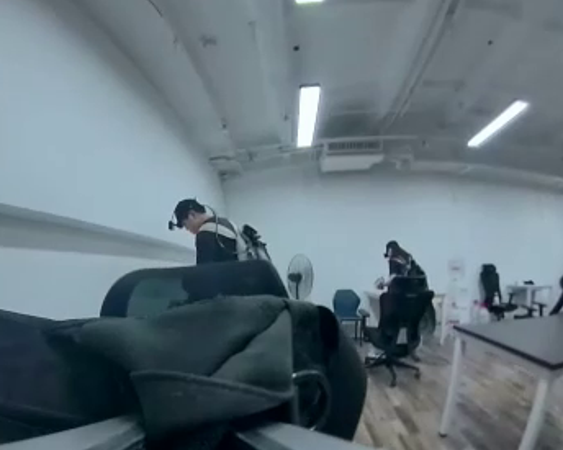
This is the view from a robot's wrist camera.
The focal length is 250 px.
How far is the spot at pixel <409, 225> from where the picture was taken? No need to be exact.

about 4.2 m

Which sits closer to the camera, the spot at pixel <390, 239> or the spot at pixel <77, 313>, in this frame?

the spot at pixel <77, 313>

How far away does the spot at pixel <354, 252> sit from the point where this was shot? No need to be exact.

about 4.2 m

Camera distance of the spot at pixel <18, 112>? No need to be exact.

about 0.7 m

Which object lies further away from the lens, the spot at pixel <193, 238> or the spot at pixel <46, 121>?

the spot at pixel <193, 238>

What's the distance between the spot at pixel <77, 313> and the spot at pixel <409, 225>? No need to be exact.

about 4.6 m

